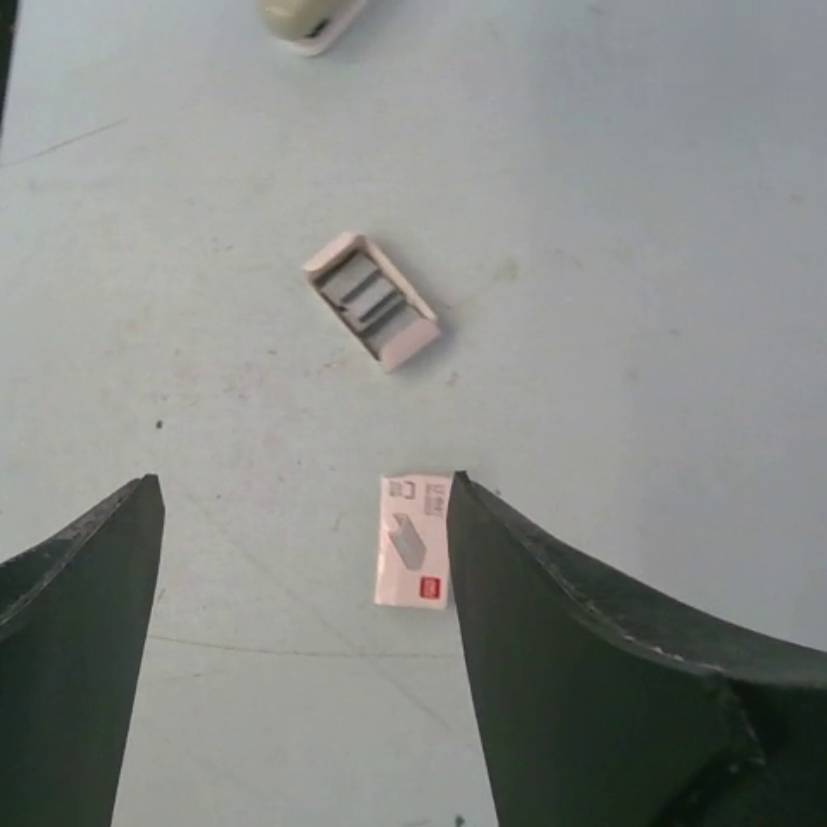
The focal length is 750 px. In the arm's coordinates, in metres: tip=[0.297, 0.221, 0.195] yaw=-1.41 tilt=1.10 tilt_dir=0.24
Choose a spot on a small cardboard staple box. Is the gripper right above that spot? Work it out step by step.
Small cardboard staple box: pixel (412, 578)
Going straight down, the gripper lands at: (369, 533)
Gap right in the image ≈ 0.018 m
Gap up in the image ≈ -0.018 m
Image right, in the arm's axes = (cos(yaw), sin(yaw)) = (cos(-1.41), sin(-1.41)) = (0.160, -0.987)
Image up, in the arm's axes = (-sin(yaw), cos(yaw)) = (0.987, 0.160)
Move = gap right · image right + gap up · image up = 0.018 · (0.160, -0.987) + (-0.018) · (0.987, 0.160) = (-0.015, -0.021) m
New position = tip + move = (0.297, 0.221) + (-0.015, -0.021) = (0.282, 0.200) m
Distance to move = √((-0.015)² + (-0.021)²) = 0.026 m
Lined up (within 0.02 m)? 0.026 ≥ 0.02, so no
